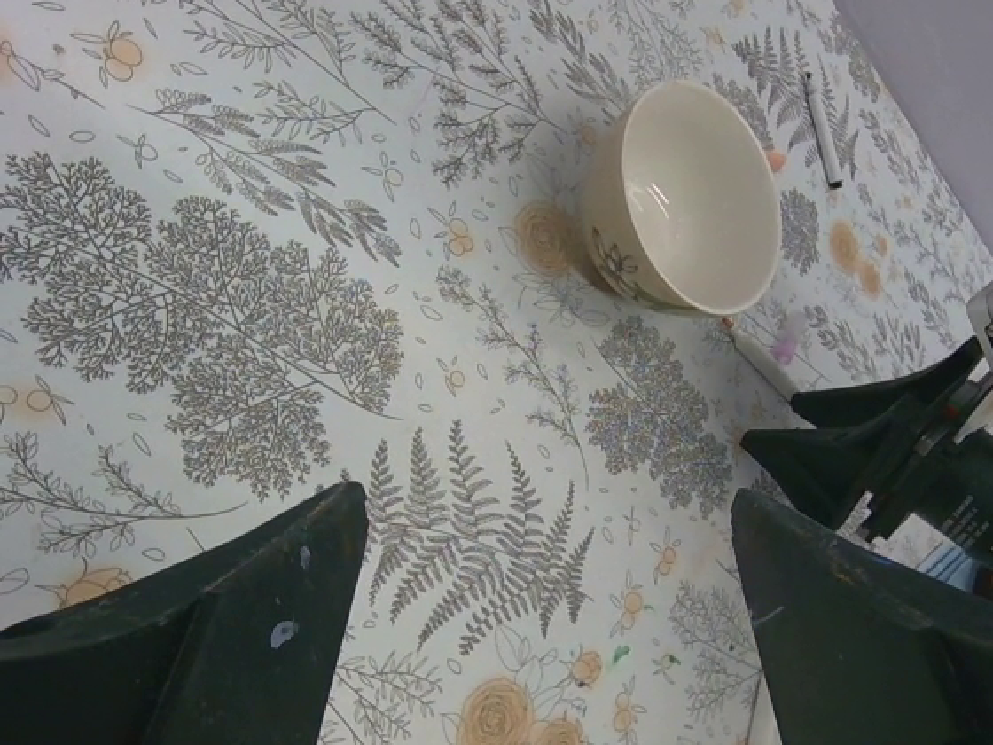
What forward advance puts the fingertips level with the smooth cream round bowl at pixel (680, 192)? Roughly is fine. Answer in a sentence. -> The along-axis distance from the fingertips to the smooth cream round bowl at pixel (680, 192) works out to 26 cm.
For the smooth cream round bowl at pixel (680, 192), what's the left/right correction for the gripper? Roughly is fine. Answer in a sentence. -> The off-center distance of the smooth cream round bowl at pixel (680, 192) from the gripper centerline is 7 cm right.
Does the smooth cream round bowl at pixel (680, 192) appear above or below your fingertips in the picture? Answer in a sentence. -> The smooth cream round bowl at pixel (680, 192) appears above the fingertips in the picture.
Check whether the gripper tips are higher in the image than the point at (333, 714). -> Yes.
